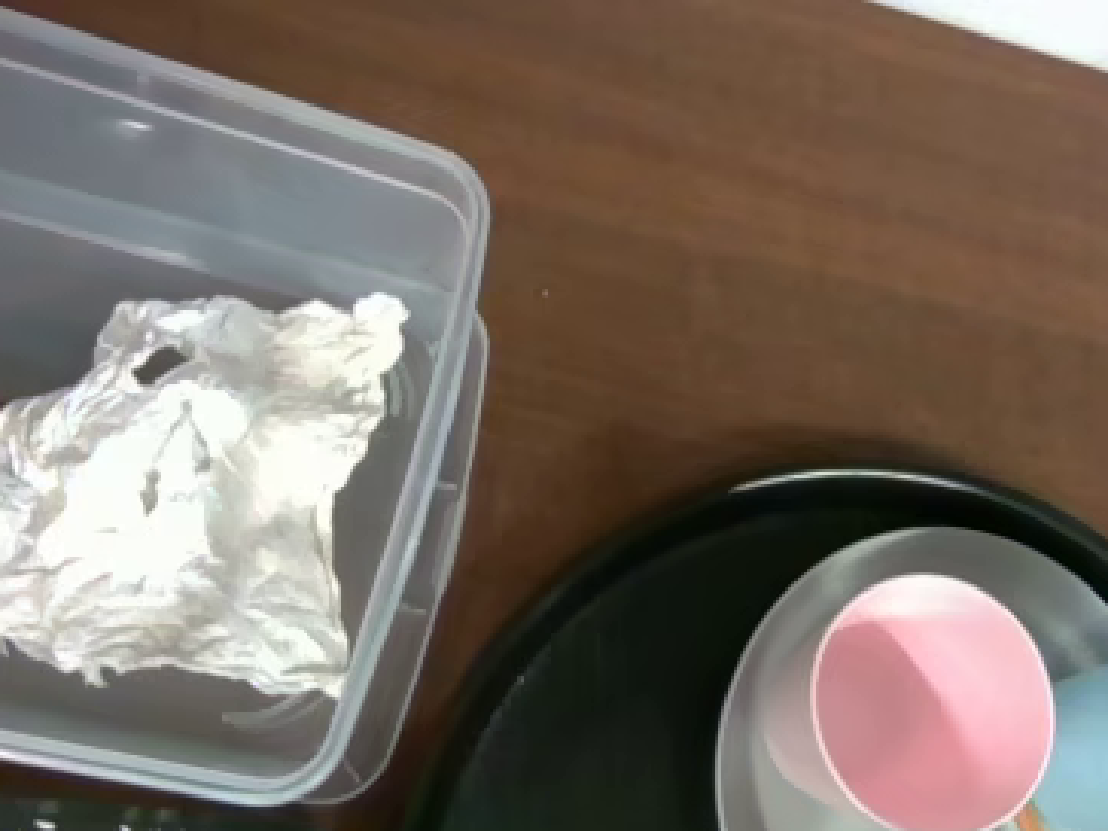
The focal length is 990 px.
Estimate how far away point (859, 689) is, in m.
0.298
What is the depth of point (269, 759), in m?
0.324
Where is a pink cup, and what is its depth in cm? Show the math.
Pixel: (908, 695)
Edges: (864, 811), (963, 582)
Size in the image = √((963 - 864)² + (811 - 582)²) = 249 px
Physical size ≈ 7.4 cm
Distance = focal length × physical size / size in the image = 990 × 7.4 / 249 = 29.4 cm
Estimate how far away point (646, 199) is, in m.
0.412
